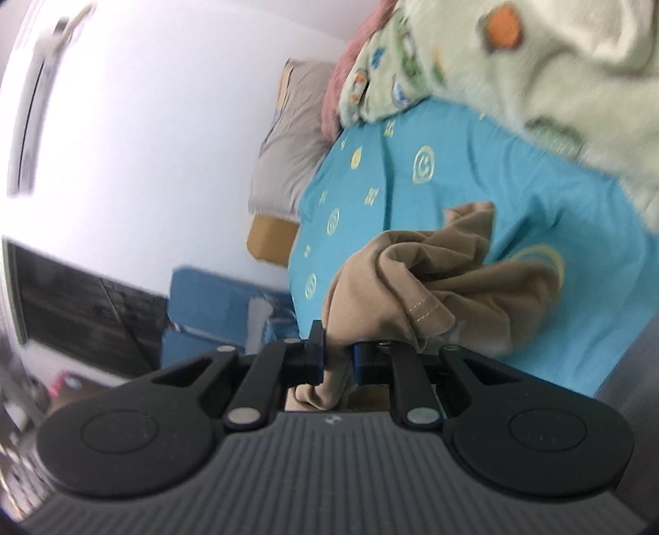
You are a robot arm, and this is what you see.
* **camera range to the stitched hem at (428, 309) (centimetres):** 11.0
* **dist the spot at (474, 319) to the stitched hem at (428, 309) (centimetres):** 4.1
* **depth to the spot at (474, 319) (centimetres):** 13.4
* **the spot at (160, 209) camera depth (centimetres):** 130.0
* **depth at the spot at (235, 60) (centimetres):** 110.8
* **depth to the spot at (340, 18) (centimetres):** 93.7
* **the spot at (442, 152) range from camera (centimetres):** 48.7
